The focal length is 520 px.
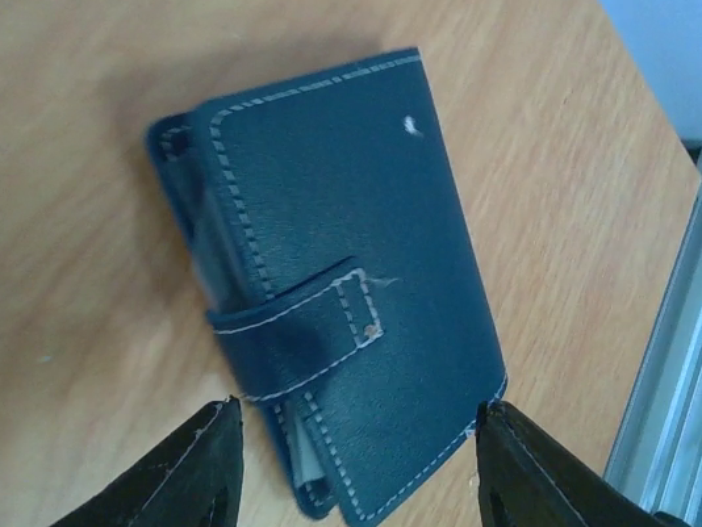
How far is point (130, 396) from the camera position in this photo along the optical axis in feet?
0.377

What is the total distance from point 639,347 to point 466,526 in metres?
0.125

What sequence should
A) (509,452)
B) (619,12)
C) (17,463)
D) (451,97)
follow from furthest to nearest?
1. (619,12)
2. (451,97)
3. (17,463)
4. (509,452)

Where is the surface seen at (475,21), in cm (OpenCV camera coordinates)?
(4.1, -8.1, 16.9)

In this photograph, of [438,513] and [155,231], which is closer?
[155,231]

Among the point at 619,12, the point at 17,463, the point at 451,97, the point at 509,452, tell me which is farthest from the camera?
the point at 619,12

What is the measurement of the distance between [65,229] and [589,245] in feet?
0.627

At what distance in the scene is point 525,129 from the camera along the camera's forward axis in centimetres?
18.6

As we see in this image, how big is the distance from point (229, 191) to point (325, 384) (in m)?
0.047

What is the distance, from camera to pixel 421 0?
6.12 inches

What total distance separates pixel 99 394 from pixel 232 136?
62mm

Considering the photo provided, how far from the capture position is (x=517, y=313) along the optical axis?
0.621ft

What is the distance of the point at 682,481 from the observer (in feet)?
0.846

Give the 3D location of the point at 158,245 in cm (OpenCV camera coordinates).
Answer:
(-4.3, -0.4, 11.6)

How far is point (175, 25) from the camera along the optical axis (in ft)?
0.379

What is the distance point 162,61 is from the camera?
0.115m

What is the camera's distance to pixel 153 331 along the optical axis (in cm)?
11.7

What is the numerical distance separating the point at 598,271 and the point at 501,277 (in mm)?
63

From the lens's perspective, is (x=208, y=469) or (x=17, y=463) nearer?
(x=208, y=469)

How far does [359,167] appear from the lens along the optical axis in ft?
0.392

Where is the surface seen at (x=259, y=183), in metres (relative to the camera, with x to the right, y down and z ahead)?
(-0.018, -0.016, 0.105)

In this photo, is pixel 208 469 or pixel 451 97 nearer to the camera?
pixel 208 469

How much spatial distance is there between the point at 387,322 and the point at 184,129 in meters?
0.063
